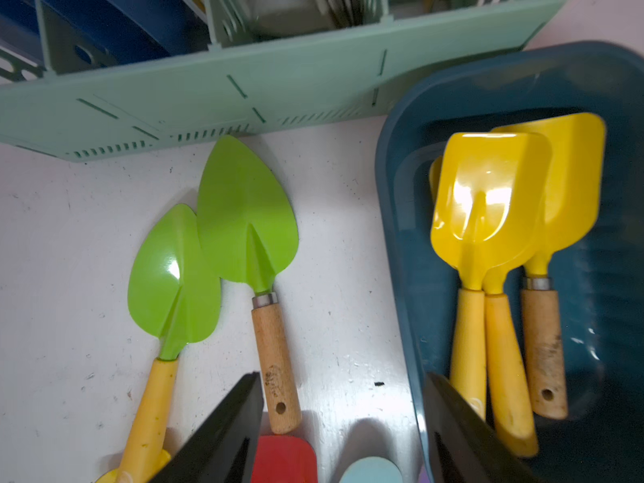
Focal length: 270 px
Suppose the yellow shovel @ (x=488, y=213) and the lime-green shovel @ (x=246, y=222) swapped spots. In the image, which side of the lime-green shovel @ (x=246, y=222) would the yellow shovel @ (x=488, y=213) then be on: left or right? left
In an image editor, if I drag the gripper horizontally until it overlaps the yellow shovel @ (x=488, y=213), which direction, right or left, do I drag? right
